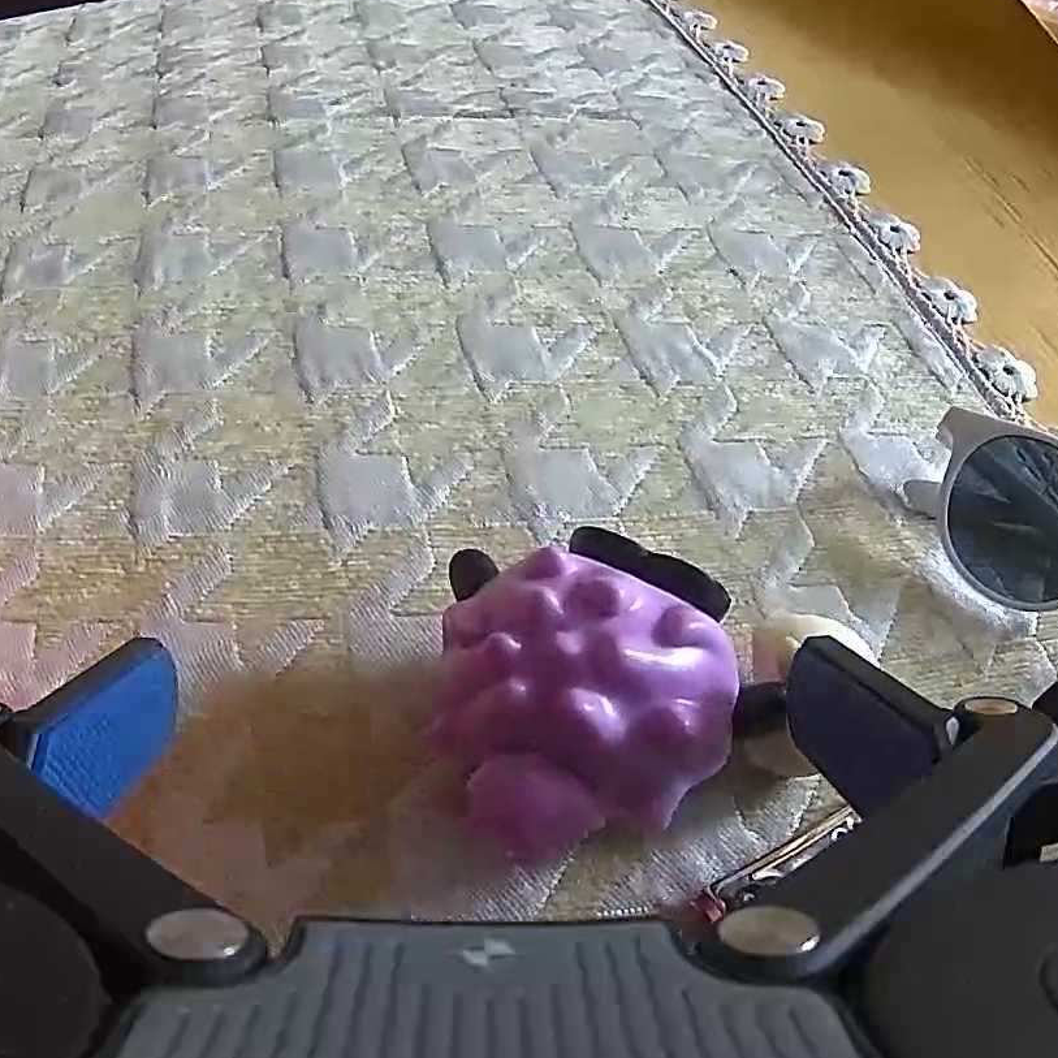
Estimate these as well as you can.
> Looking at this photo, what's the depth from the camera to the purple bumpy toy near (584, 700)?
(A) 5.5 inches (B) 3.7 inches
A
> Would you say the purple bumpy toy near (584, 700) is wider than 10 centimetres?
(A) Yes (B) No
B
